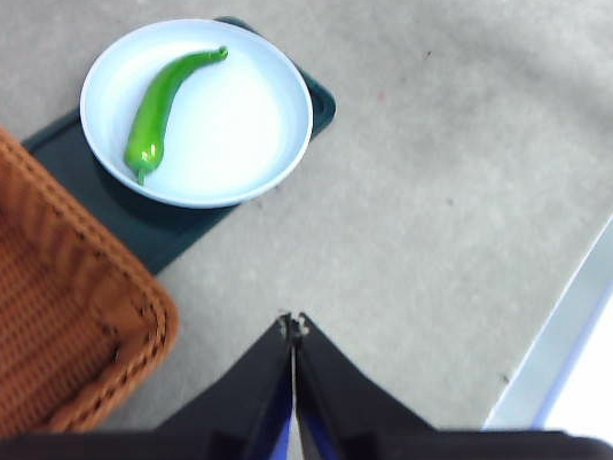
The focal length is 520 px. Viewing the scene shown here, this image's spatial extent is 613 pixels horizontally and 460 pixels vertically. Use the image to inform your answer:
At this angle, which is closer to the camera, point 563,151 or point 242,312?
point 242,312

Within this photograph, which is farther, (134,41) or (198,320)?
(134,41)

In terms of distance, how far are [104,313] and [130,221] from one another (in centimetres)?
8.5

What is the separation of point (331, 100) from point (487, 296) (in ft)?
0.776

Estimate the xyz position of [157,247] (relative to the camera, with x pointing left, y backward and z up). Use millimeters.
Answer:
(121, -422, -14)

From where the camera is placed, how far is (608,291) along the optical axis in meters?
0.482

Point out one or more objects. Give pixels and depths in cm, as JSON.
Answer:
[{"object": "plate", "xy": [245, 134], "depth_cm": 48.5}]

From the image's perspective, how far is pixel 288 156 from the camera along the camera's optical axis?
47.0 centimetres

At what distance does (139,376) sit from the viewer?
0.320m

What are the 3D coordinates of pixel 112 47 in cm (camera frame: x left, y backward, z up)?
(17.6, -47.1, 16.6)

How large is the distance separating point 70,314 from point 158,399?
0.293 ft

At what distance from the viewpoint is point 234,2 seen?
1.835ft

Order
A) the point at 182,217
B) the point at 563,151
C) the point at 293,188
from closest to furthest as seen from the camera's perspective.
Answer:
1. the point at 182,217
2. the point at 293,188
3. the point at 563,151

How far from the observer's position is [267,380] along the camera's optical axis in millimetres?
95

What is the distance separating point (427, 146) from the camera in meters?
0.520

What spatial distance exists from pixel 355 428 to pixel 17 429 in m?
0.340

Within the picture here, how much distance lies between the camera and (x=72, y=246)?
363 mm

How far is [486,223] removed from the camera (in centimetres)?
49.1
